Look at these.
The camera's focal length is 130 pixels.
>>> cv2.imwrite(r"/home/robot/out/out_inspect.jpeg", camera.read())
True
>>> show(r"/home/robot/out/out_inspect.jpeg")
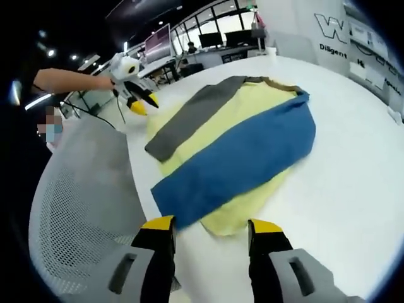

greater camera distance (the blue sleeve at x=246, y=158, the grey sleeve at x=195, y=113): The grey sleeve.
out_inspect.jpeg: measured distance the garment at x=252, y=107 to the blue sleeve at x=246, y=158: 13.8 cm.
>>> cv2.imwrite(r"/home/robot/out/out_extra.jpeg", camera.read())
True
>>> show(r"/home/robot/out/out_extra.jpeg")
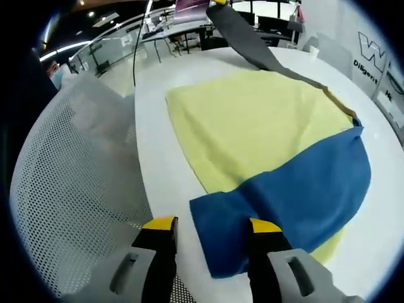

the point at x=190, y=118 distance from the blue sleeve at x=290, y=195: 17.5 cm.
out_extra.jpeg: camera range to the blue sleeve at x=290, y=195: 11.6 cm.
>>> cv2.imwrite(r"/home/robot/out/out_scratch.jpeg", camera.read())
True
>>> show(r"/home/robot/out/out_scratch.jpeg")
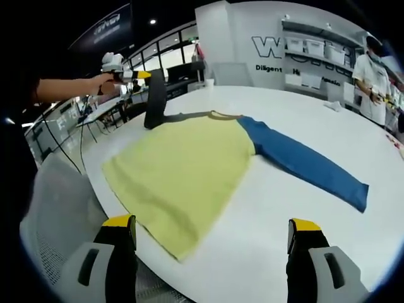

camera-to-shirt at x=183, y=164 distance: 27.3 cm.
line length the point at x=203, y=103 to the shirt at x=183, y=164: 47.5 cm.
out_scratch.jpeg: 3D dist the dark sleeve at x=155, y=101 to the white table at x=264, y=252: 50.5 cm.
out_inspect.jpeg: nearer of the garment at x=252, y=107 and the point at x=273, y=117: The point at x=273, y=117.
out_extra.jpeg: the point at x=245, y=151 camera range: 16.0 cm.
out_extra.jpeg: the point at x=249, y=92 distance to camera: 23.1 cm.
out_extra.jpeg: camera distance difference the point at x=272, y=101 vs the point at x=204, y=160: 5.1 cm.
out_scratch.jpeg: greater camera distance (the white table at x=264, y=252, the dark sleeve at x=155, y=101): The dark sleeve.
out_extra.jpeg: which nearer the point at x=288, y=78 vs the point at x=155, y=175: The point at x=155, y=175.
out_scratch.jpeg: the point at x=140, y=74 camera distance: 32.7 cm.
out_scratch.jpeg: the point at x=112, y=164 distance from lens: 30.8 cm.
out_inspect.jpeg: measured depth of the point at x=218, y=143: 21.4 cm.
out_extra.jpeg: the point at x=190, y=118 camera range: 20.2 cm.
